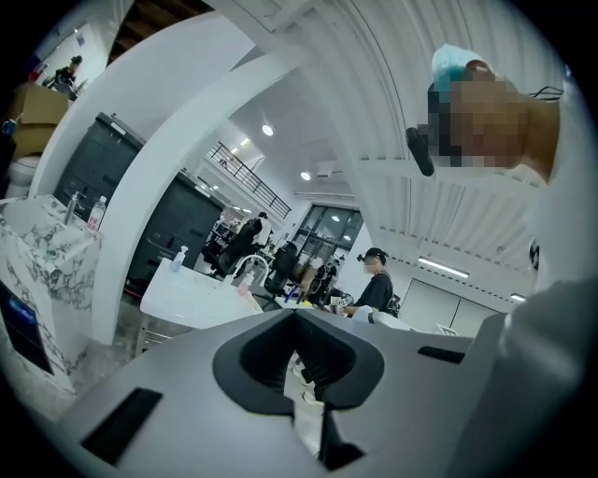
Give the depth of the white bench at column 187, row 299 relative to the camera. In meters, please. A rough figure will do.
Roughly 0.6 m.

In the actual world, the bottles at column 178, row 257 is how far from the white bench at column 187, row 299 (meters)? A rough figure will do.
Roughly 0.3 m.

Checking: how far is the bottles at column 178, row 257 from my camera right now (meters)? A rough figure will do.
Roughly 0.7 m.

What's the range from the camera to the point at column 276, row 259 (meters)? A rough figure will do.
Roughly 2.2 m.

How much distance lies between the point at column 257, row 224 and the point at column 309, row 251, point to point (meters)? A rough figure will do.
Roughly 5.0 m.

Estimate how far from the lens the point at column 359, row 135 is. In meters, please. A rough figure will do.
Roughly 1.4 m.

